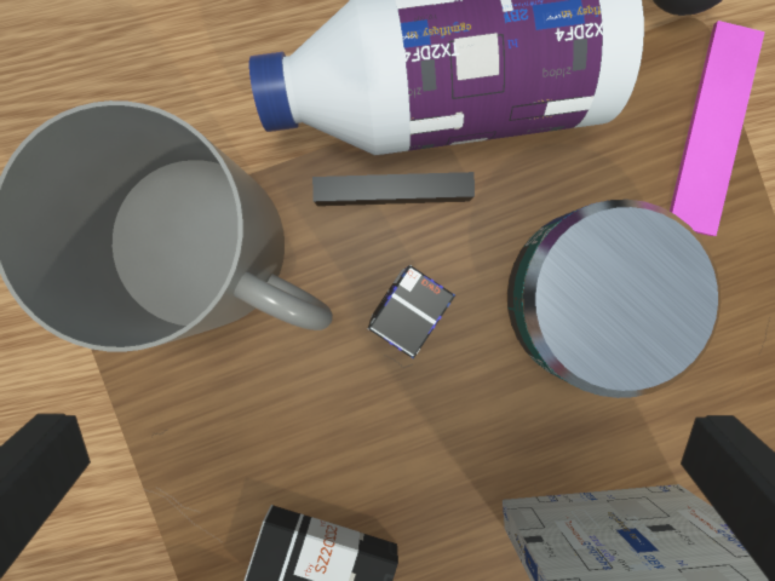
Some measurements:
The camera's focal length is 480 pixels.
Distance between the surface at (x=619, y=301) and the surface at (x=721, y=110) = 11.7 centimetres
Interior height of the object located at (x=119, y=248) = 6.7 centimetres
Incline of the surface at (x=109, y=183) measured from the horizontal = 89°
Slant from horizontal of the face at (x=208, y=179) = 0°
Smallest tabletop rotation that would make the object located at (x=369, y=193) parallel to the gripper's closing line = 2°
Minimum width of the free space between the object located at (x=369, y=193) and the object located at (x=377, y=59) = 0.9 centimetres
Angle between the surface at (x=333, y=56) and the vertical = 59°
